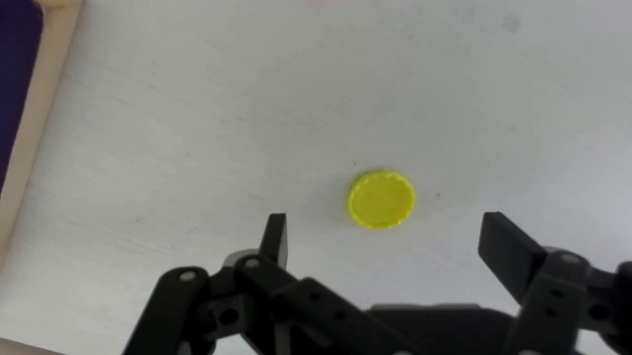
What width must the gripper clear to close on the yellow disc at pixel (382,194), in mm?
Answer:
32 mm
